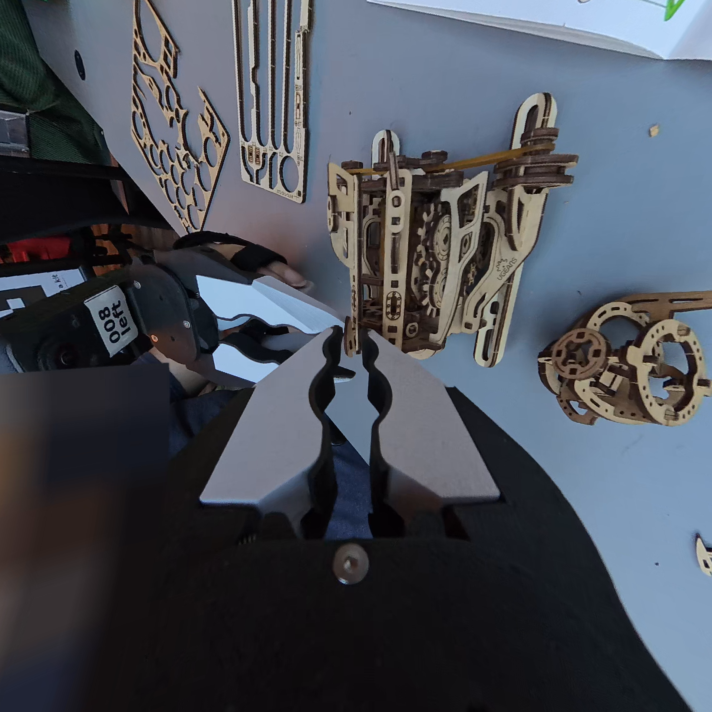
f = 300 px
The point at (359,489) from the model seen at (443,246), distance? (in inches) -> 12.2 in
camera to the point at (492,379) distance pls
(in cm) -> 19.9 cm
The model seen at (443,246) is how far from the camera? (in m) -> 0.128 m
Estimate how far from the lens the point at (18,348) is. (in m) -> 0.138 m
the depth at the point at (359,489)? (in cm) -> 35.8 cm
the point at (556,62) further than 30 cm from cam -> No
